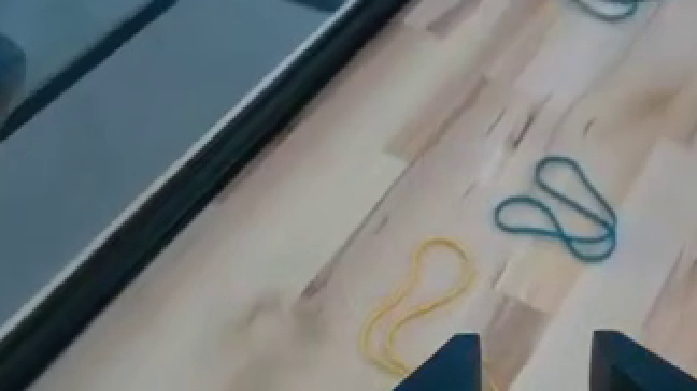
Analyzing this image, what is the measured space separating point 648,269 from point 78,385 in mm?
316

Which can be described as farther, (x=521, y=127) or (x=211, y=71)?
(x=211, y=71)

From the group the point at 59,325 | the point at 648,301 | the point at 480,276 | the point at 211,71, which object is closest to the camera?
the point at 648,301

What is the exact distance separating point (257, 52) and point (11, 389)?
1.702 meters

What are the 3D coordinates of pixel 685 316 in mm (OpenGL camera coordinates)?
(179, -64, -343)

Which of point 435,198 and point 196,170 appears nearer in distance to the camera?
point 435,198

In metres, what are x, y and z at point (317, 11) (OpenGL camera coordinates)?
(-0.078, 0.530, -2.107)

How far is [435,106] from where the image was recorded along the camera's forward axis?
483 mm

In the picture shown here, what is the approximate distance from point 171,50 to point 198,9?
191mm

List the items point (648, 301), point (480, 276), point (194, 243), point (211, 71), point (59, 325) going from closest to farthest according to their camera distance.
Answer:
point (648, 301) → point (480, 276) → point (59, 325) → point (194, 243) → point (211, 71)

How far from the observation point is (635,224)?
1.269 ft

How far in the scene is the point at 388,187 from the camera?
17.46 inches

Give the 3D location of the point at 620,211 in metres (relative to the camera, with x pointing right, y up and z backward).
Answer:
(0.162, -0.009, -0.395)

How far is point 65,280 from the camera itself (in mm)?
427

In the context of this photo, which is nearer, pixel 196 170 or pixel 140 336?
pixel 140 336

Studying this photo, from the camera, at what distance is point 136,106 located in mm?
1970

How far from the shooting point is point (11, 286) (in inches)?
64.91

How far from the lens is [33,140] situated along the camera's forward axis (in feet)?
6.414

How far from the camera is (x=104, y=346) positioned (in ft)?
1.345

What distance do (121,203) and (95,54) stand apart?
1.984 ft

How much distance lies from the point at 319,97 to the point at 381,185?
98 mm

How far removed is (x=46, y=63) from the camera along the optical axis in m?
2.164

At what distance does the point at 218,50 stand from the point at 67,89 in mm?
411
